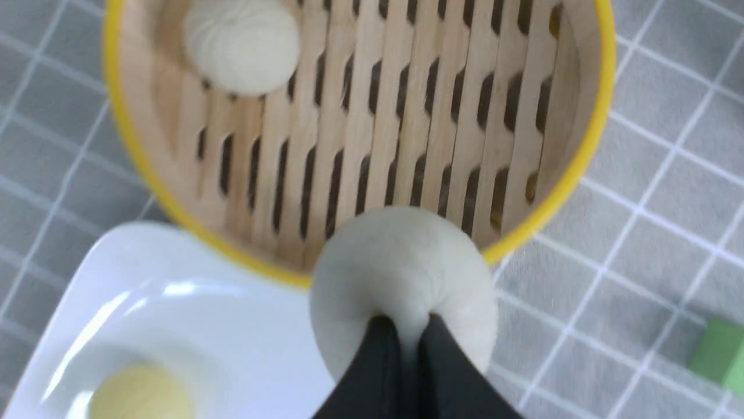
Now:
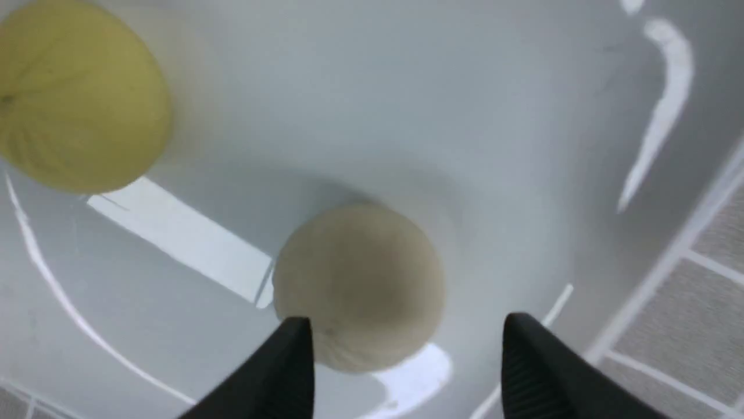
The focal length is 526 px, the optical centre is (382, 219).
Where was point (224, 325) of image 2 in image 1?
out of view
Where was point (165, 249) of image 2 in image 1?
out of view
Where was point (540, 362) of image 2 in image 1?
on the gripper
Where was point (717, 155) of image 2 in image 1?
out of view
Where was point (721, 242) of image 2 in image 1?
out of view
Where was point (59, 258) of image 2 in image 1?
out of view
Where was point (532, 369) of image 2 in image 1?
on the gripper
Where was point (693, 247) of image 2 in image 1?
out of view
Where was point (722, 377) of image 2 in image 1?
out of view
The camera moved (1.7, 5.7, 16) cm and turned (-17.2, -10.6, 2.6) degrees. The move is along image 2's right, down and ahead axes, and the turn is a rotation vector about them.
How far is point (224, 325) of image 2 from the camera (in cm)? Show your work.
In image 1: out of view, so can't triangulate
Estimated depth ≈ 20.6 cm
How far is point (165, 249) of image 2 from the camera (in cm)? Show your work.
In image 1: out of view, so can't triangulate
Estimated depth ≈ 20.2 cm
